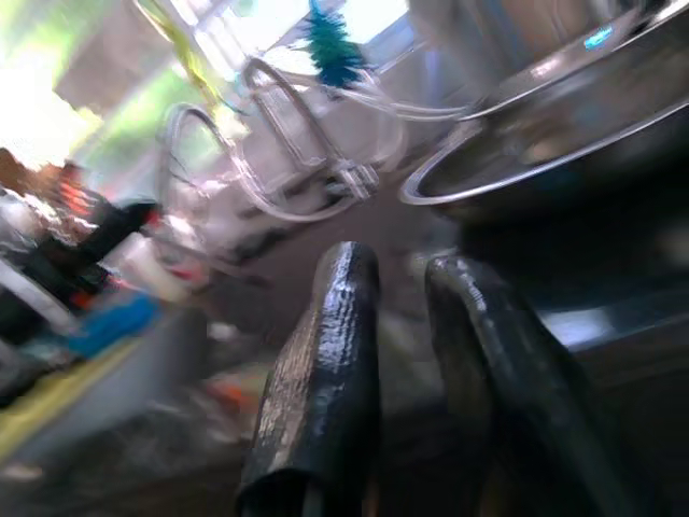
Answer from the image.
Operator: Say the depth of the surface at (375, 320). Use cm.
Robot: 7.4 centimeters
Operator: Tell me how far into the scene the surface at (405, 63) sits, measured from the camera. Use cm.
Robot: 54.2 centimeters
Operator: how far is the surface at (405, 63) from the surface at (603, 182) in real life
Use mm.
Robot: 439 millimeters
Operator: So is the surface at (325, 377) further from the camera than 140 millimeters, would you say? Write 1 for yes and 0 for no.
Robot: 0
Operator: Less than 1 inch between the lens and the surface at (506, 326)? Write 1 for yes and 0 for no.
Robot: 0
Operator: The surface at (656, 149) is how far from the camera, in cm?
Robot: 15.0 centimeters
